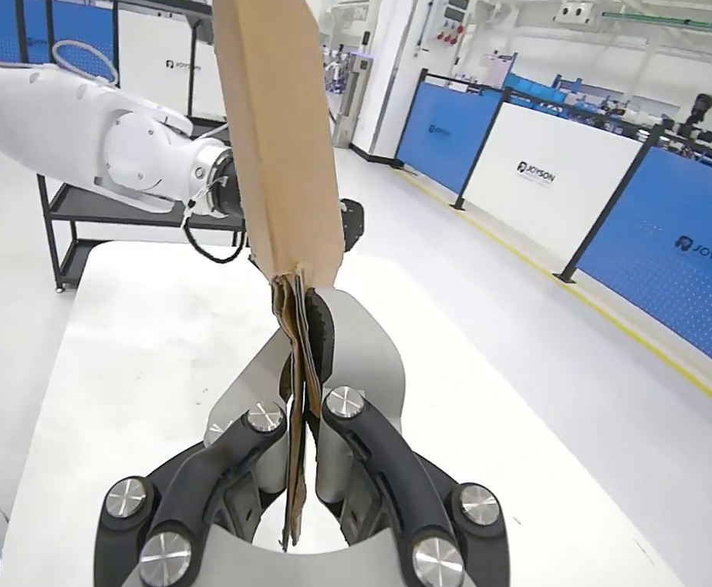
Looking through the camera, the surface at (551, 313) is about 234 cm away.
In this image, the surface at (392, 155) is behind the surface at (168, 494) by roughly 476 cm.
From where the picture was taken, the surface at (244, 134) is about 11 cm away.
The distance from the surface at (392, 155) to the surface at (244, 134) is 500 cm.
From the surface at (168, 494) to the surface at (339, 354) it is 5 cm.
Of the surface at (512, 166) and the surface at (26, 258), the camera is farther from the surface at (512, 166).
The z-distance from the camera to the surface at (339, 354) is 10 cm.
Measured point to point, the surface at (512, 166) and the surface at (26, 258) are 354 cm apart.
